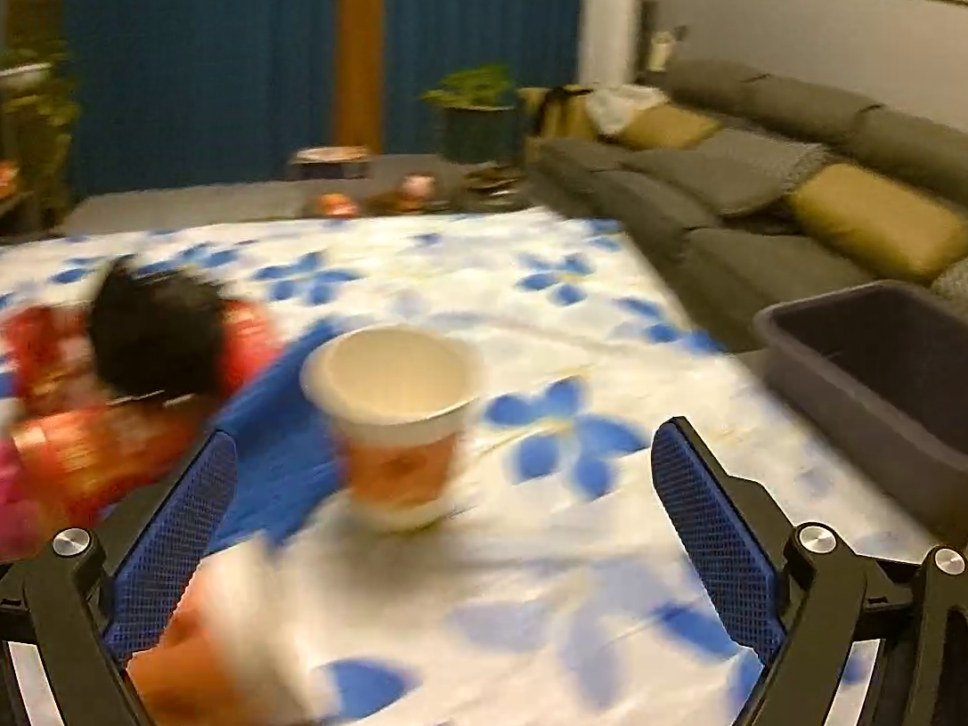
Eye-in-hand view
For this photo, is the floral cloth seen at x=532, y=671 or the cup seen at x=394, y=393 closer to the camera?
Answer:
the floral cloth
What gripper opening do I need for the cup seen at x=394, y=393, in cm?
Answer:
6.1 centimeters
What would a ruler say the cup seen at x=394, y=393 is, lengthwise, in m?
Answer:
0.093 meters
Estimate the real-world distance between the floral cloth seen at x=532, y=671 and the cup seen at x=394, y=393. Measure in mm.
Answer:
140 millimeters
